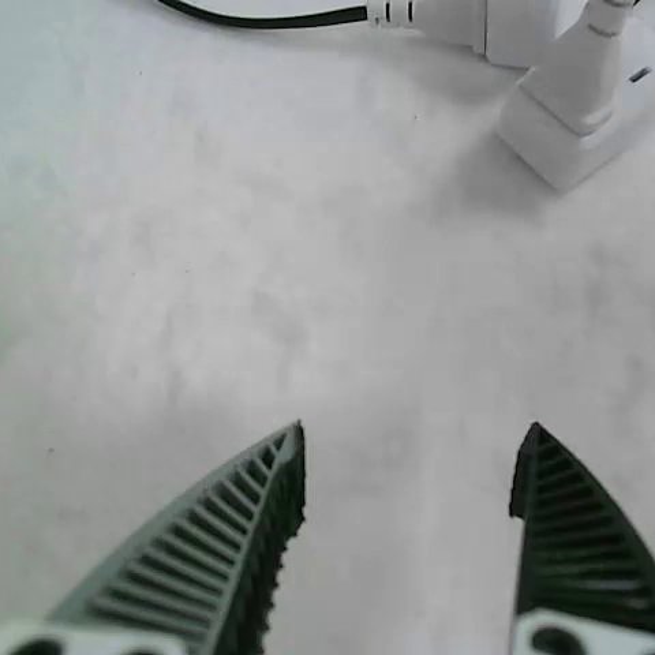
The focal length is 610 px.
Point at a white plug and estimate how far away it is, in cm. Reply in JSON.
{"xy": [606, 81], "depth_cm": 14.8}
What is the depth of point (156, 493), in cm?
15.9
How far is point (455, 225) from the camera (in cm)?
18.0
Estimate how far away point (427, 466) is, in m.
0.156
